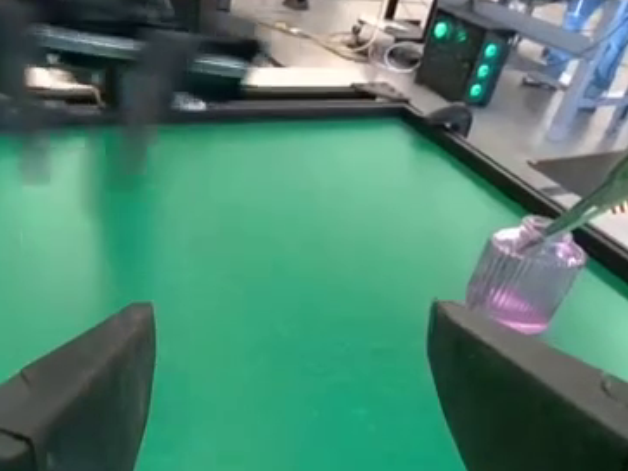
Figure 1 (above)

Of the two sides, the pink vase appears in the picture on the right.
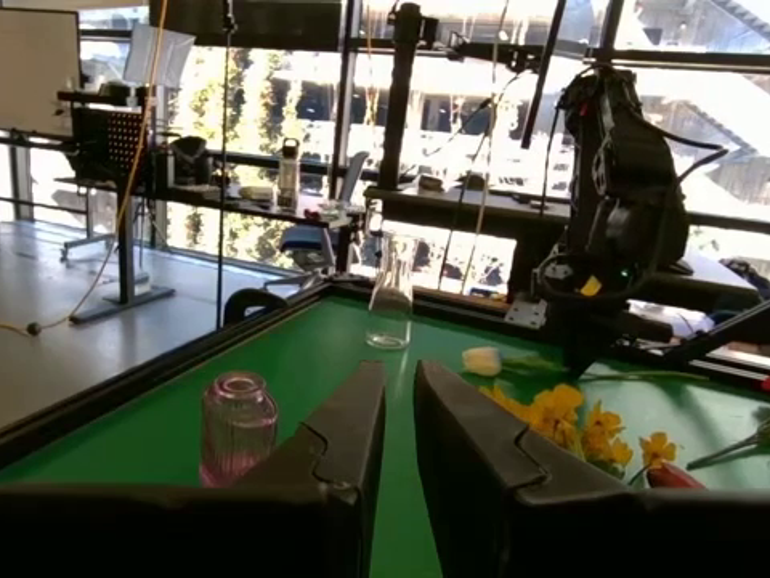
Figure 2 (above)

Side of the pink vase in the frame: left.
